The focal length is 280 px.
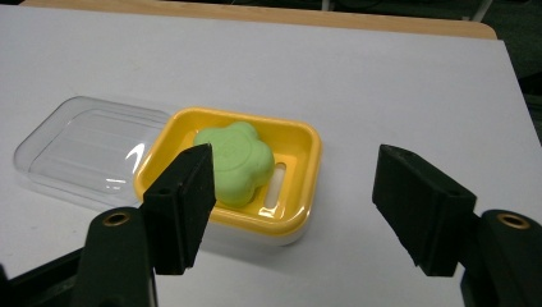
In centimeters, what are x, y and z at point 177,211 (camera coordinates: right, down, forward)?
(-2.3, 1.5, 6.9)

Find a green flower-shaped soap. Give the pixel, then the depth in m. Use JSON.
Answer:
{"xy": [235, 160], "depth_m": 0.193}

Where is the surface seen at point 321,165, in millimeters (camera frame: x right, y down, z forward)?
(44, 11, 241)

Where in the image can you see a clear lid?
(83,150)

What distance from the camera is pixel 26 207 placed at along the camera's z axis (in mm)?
237

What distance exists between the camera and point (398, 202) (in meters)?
0.086

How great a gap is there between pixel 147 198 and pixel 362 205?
183 mm

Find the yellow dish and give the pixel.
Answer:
[301, 159]

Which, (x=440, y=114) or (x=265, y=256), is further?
(x=440, y=114)

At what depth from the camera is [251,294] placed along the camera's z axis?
18.5cm

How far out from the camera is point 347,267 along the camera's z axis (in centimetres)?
19.1

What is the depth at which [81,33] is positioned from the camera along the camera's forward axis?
0.402 meters

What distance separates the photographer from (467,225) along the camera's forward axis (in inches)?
2.71

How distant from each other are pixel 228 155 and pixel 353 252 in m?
0.112

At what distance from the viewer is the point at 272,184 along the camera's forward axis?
22.5 cm

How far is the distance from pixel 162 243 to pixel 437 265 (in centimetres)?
7.2

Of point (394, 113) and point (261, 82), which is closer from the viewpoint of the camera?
point (394, 113)

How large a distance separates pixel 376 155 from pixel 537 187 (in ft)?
0.402

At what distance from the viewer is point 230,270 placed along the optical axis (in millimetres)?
195

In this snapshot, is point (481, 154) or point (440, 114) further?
point (440, 114)
